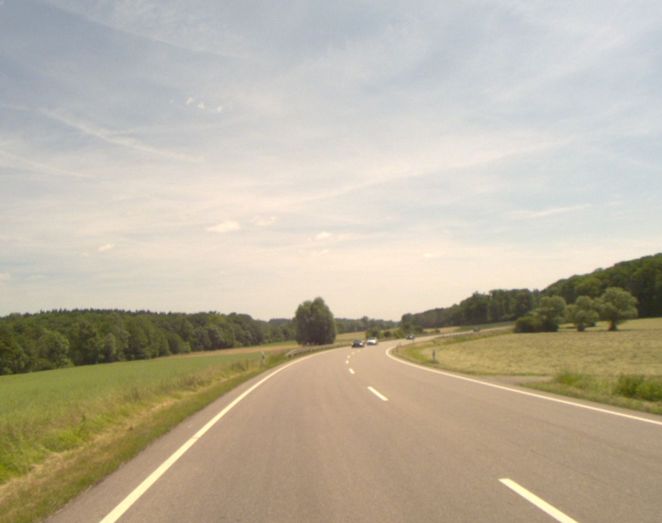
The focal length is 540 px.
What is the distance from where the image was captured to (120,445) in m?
8.48

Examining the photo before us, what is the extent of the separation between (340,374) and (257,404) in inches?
454

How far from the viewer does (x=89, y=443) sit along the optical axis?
975 cm

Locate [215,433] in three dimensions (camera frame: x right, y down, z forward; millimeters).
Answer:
(-2140, 3138, 9464)

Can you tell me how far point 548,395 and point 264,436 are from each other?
9110mm

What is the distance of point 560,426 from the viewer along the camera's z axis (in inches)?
387

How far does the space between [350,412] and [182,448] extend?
191 inches

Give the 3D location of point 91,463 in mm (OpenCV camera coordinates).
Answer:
(-3496, 2903, 7284)

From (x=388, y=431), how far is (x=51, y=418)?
35.0 ft

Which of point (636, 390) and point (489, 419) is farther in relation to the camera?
point (636, 390)

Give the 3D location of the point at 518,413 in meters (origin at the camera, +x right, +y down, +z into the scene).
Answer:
(3.94, 3.24, 11.49)

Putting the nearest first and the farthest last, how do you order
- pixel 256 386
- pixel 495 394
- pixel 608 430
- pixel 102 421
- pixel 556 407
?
pixel 608 430 < pixel 102 421 < pixel 556 407 < pixel 495 394 < pixel 256 386

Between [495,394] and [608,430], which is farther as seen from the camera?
[495,394]

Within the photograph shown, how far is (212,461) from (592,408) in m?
9.06

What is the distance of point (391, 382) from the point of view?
66.5ft

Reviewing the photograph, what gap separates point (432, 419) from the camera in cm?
1089

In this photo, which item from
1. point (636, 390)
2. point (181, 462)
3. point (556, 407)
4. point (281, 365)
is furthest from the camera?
point (281, 365)

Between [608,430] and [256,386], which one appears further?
[256,386]

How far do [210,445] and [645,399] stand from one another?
10.8 metres

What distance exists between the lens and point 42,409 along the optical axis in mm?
17854

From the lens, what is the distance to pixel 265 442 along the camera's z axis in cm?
860

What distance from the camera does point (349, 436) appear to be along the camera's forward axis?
29.8ft

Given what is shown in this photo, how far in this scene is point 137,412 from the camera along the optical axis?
44.5ft
